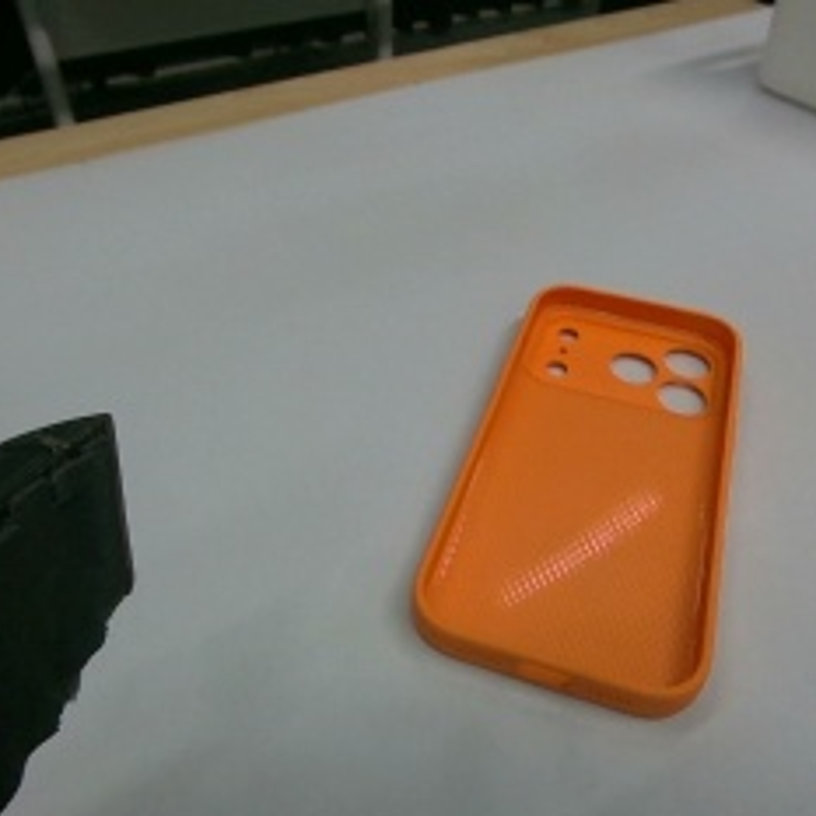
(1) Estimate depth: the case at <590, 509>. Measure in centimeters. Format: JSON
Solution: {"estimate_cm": 22.4}
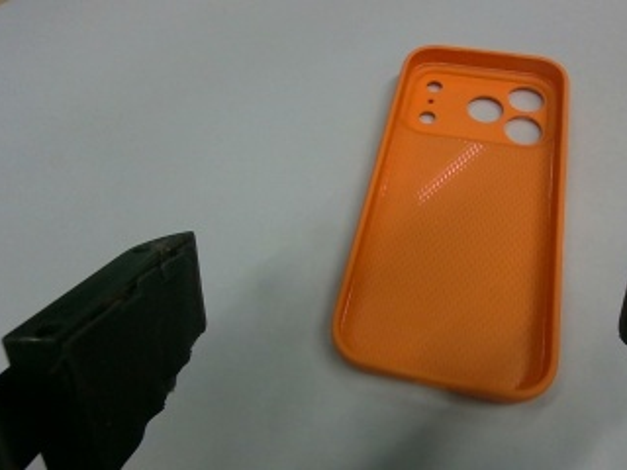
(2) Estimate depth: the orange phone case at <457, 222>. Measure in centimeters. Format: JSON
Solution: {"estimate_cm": 17.1}
